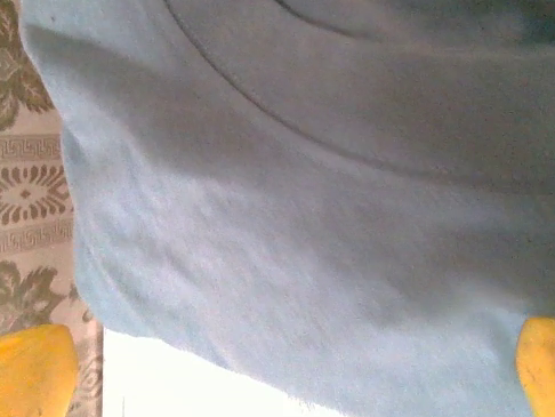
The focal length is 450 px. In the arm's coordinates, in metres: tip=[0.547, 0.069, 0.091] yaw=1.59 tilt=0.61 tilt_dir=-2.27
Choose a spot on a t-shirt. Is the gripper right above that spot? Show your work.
T-shirt: at (352, 190)
Where the gripper would land: (333, 310)
Gap right in the picture ~ 0.007 m
Gap up in the picture ~ 0.032 m
Picture right, in the arm's axes = (cos(yaw), sin(yaw)) = (cos(1.59), sin(1.59)) = (-0.019, 1.000)
Picture up, in the arm's axes = (-sin(yaw), cos(yaw)) = (-1.000, -0.019)
Move = gap right * picture right + gap up * picture up = 0.007 * (-0.019, 1.000) + 0.032 * (-1.000, -0.019) = (-0.032, 0.006) m
Target = tip + move = (0.547, 0.069) + (-0.032, 0.006) = (0.515, 0.075) m
Length of the move = sqrt((-0.032)**2 + 0.006**2) = 0.033 m
Lined up (within 0.02 m)? 0.033 >= 0.02, so no
